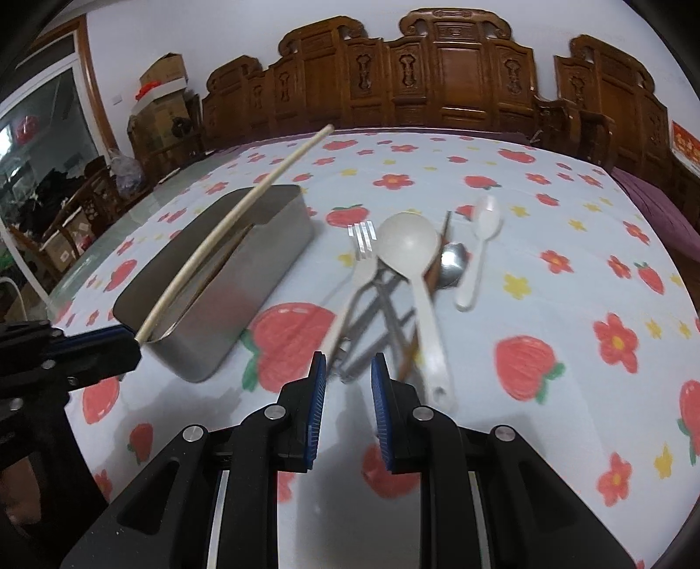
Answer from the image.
Input: From the camera's point of view, which is nearer: the spot at pixel (397, 189) or the spot at pixel (259, 122)? Use a full sentence.
Output: In the depth comparison of the spot at pixel (397, 189) and the spot at pixel (259, 122), the closer one is the spot at pixel (397, 189).
Input: How far off is the spot at pixel (568, 380) from whoever took this picture? Use a full sentence.
Output: The photo places the spot at pixel (568, 380) at a depth of 5.0 inches.
Input: I'd like the distance from the camera to the spot at pixel (334, 511). Tell me briefly.
Output: The depth of the spot at pixel (334, 511) is 4.3 inches.
Input: Depth of the spot at pixel (322, 495) from the viewer? Use a full sentence.
Output: Looking through the camera, the spot at pixel (322, 495) is about 4.6 inches away.
Input: Please give distance of the spot at pixel (568, 380) from the spot at pixel (397, 189). Use a full sentence.
Output: Going straight from the spot at pixel (568, 380) to the spot at pixel (397, 189) covers 11.7 inches.
Input: In this image, is the spot at pixel (512, 405) over 9 inches away from the camera?
Output: no
Input: Not the pixel distance, the real one: how far is the spot at pixel (259, 122) from the spot at pixel (322, 495)? Use a full sentence.
Output: From the spot at pixel (259, 122) to the spot at pixel (322, 495) it is 70.8 inches.
Input: the spot at pixel (207, 281) further than 17 inches from cam
Output: no
